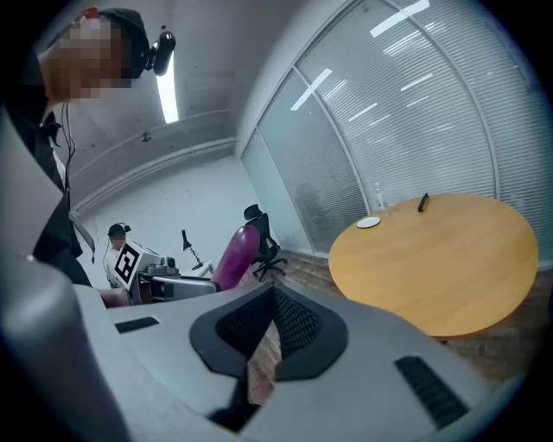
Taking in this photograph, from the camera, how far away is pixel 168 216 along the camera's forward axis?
228.6 cm

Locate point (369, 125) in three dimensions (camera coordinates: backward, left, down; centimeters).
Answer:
(-78.1, -76.0, -75.4)

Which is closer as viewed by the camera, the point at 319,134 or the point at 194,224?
the point at 319,134

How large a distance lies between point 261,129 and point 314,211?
153.8 centimetres

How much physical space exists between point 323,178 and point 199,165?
2.683m

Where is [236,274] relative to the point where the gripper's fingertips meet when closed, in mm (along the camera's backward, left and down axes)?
(-66, 48, 27)

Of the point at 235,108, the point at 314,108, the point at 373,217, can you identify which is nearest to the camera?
the point at 373,217

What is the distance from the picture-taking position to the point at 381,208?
744mm

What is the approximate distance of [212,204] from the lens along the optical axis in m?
2.670

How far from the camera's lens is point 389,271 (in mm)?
356

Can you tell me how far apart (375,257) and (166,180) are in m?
3.487

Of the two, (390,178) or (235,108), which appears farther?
(235,108)

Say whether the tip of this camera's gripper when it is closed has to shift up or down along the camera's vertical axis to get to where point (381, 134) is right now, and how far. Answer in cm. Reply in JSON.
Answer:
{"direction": "up", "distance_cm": 71.6}

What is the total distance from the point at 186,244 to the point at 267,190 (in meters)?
1.699

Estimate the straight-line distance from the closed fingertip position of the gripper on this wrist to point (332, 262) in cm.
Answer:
58.6

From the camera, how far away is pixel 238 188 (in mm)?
2907

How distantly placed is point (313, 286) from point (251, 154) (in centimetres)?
251.5

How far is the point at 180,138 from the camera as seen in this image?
6.946 ft

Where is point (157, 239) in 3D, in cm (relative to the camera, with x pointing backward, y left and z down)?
(-214.6, 243.9, 43.3)

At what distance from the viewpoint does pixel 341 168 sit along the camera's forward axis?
118.5 centimetres

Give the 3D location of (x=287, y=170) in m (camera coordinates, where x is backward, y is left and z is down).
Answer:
(-1.831, -0.175, -0.707)

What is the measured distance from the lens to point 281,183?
208.1 cm

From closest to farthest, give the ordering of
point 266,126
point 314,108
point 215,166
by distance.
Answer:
point 314,108, point 266,126, point 215,166

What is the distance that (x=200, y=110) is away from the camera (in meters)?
1.932

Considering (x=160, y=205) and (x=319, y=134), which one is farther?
(x=160, y=205)

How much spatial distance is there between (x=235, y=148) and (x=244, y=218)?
65.56 inches

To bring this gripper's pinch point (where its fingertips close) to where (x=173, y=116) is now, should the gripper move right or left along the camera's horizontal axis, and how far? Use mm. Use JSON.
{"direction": "left", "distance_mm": 1681}
